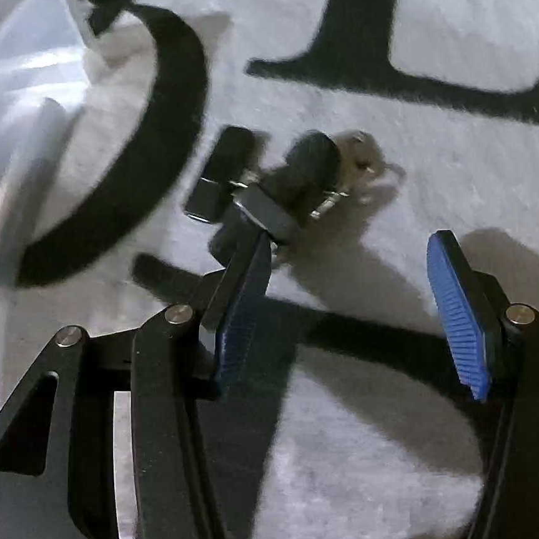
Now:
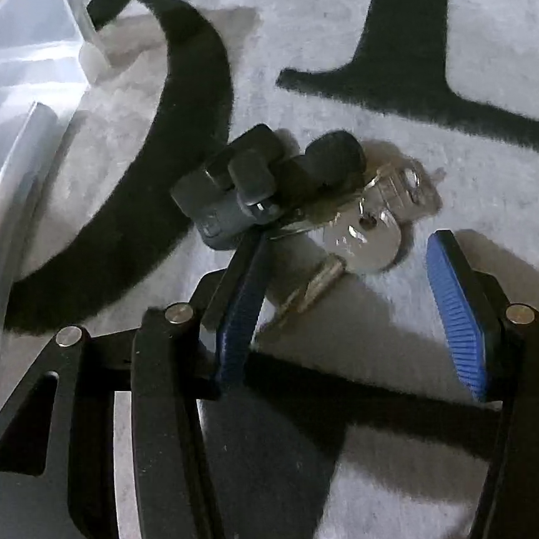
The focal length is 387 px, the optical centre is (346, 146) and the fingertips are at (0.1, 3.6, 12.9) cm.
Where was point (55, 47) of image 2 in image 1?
[60, 53]
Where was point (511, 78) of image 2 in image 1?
[451, 55]
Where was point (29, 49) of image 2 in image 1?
[37, 56]
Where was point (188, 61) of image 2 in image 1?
[173, 59]
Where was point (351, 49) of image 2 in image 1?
[309, 40]
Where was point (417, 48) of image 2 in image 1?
[366, 35]
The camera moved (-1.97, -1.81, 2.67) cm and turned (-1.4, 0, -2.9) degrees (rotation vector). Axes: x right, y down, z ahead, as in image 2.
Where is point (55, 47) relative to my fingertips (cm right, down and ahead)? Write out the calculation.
Same point in image 1: (60, 53)
Lens distortion: too large to triangulate
Depth ~ 15.2 cm
Right of the camera ~ -15.0 cm
Down from the camera ~ -5.1 cm
Offset = (right, down, depth) - fingertips = (-15.0, -5.1, 15.2) - (0.1, 3.6, 12.9) = (-15.1, -8.7, 2.3) cm
Between the fingers? no
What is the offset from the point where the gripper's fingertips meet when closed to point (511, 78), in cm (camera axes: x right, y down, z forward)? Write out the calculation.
Same point in image 1: (451, 55)
Lens distortion: too large to triangulate
Depth ~ 16.6 cm
Right of the camera ~ 7.6 cm
Down from the camera ~ -3.2 cm
Offset = (right, down, depth) - fingertips = (7.6, -3.2, 16.6) - (0.1, 3.6, 12.9) = (7.5, -6.8, 3.7) cm
Between the fingers? no
